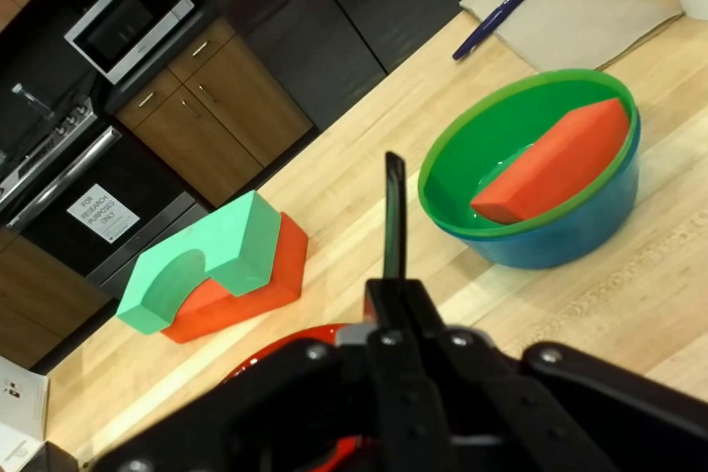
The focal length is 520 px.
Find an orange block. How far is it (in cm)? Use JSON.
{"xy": [558, 165], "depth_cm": 26.6}
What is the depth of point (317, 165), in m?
0.553
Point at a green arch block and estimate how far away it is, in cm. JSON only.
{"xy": [235, 239], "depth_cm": 40.3}
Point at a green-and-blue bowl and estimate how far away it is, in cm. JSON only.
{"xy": [568, 234], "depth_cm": 26.9}
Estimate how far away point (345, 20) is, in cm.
228.1
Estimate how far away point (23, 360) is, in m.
3.255
